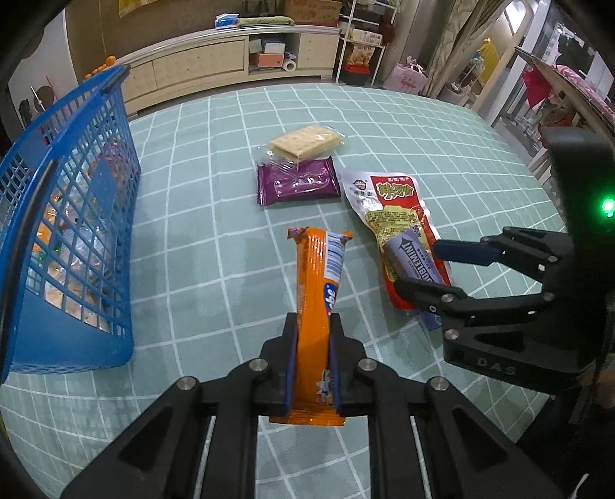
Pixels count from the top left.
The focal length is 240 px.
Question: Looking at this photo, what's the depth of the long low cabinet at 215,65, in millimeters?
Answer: About 936 mm

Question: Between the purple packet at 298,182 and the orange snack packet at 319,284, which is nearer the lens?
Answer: The orange snack packet

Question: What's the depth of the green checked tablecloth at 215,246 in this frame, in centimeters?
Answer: About 17.6 cm

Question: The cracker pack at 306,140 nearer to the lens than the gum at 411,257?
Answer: No

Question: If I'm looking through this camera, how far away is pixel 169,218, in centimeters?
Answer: About 18.2 cm

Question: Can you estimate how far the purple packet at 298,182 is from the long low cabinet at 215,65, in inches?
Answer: About 54.5 in

